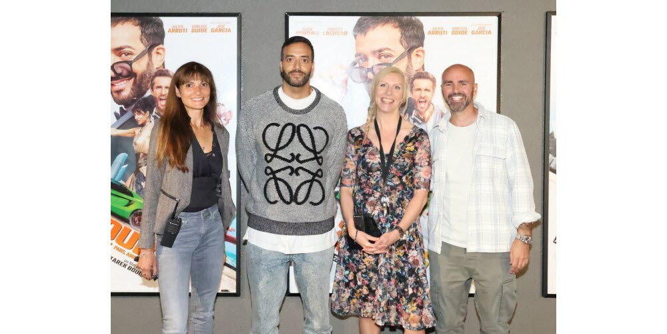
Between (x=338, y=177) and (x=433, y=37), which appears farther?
(x=433, y=37)

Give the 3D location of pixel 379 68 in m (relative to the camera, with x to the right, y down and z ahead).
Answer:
(0.32, -0.67, 3.32)

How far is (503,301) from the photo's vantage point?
2.72 meters

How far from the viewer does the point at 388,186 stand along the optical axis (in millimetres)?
2682

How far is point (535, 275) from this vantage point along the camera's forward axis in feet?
11.3

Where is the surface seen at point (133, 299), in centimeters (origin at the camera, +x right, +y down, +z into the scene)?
(-141, 93, 342)

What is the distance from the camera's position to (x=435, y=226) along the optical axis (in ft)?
9.11

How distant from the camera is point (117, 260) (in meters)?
3.39

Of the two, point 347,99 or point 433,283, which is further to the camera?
point 347,99

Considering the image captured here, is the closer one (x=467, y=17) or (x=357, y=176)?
(x=357, y=176)

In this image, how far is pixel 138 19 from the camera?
3.31 m

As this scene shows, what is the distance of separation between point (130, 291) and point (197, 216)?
1303 millimetres

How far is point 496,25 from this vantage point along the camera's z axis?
3.31 meters

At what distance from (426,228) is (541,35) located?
1.56 m

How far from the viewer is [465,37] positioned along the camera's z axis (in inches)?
130

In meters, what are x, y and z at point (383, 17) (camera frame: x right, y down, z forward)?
(0.34, -1.01, 3.30)

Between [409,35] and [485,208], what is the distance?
131 centimetres

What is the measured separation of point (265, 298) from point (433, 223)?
1.03m

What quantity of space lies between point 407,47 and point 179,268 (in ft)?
6.64

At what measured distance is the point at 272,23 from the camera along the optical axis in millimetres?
3332

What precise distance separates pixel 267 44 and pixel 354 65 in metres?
0.61
